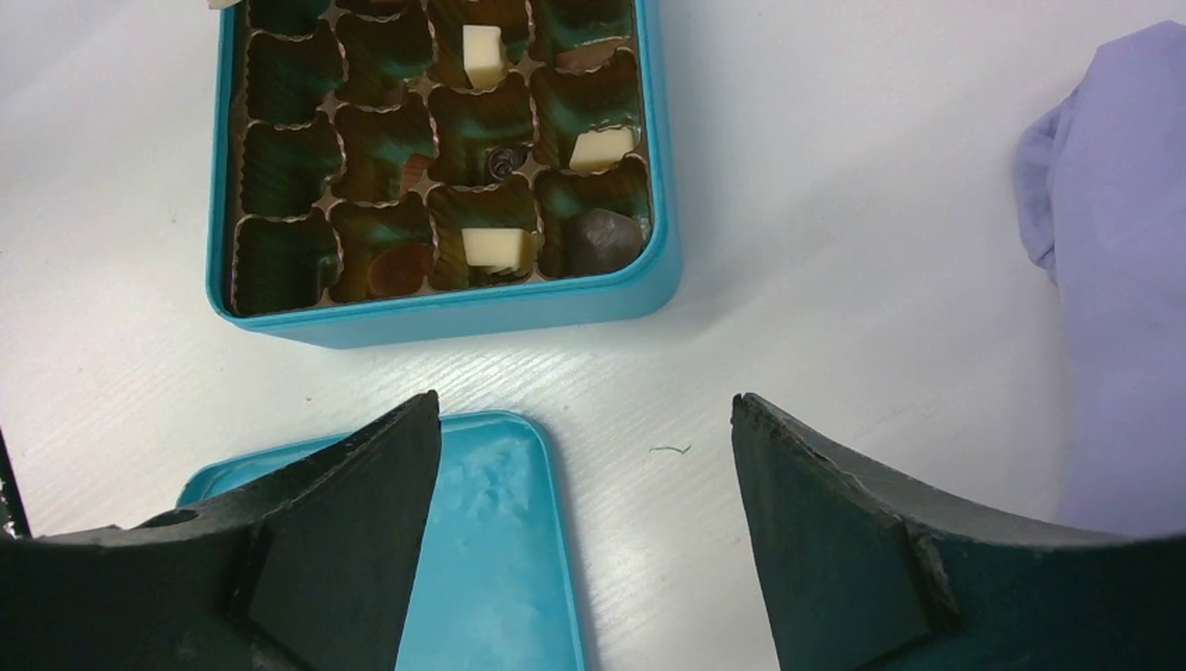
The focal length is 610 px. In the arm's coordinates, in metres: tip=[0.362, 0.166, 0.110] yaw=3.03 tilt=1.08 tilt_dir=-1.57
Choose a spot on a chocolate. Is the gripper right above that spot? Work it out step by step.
Chocolate: pixel (603, 234)
Going straight down, the gripper lands at: (636, 422)
Gap right in the picture ~ -0.009 m
Gap up in the picture ~ 0.072 m
Picture right, in the arm's axes = (cos(yaw), sin(yaw)) = (cos(3.03), sin(3.03)) = (-0.994, 0.111)
Picture up, in the arm's axes = (-sin(yaw), cos(yaw)) = (-0.111, -0.994)
Move = gap right * picture right + gap up * picture up = -0.009 * (-0.994, 0.111) + 0.072 * (-0.111, -0.994) = (0.001, -0.073) m
Goal = tip + move = (0.362, 0.166) + (0.001, -0.073) = (0.363, 0.093) m
Length of the move = sqrt(0.001**2 + (-0.073)**2) = 0.073 m
Lined up (within 0.02 m)? 0.073 >= 0.02, so no
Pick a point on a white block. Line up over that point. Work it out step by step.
White block: pixel (483, 49)
Going straight down, the gripper lands at: (636, 422)
Gap right in the picture ~ -0.057 m
Gap up in the picture ~ 0.153 m
Picture right, in the arm's axes = (cos(yaw), sin(yaw)) = (cos(3.03), sin(3.03)) = (-0.994, 0.111)
Picture up, in the arm's axes = (-sin(yaw), cos(yaw)) = (-0.111, -0.994)
Move = gap right * picture right + gap up * picture up = -0.057 * (-0.994, 0.111) + 0.153 * (-0.111, -0.994) = (0.040, -0.158) m
Goal = tip + move = (0.362, 0.166) + (0.040, -0.158) = (0.402, 0.008) m
Length of the move = sqrt(0.040**2 + (-0.158)**2) = 0.163 m
Lined up already (within 0.02 m)? 0.163 >= 0.02, so no
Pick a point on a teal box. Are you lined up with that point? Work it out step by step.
Teal box: pixel (487, 306)
Going straight down, the gripper lands at: (636, 422)
Gap right in the picture ~ -0.049 m
Gap up in the picture ~ 0.040 m
Picture right, in the arm's axes = (cos(yaw), sin(yaw)) = (cos(3.03), sin(3.03)) = (-0.994, 0.111)
Picture up, in the arm's axes = (-sin(yaw), cos(yaw)) = (-0.111, -0.994)
Move = gap right * picture right + gap up * picture up = -0.049 * (-0.994, 0.111) + 0.040 * (-0.111, -0.994) = (0.044, -0.045) m
Goal = tip + move = (0.362, 0.166) + (0.044, -0.045) = (0.406, 0.121) m
Length of the move = sqrt(0.044**2 + (-0.045)**2) = 0.063 m
Lined up (within 0.02 m)? 0.063 >= 0.02, so no
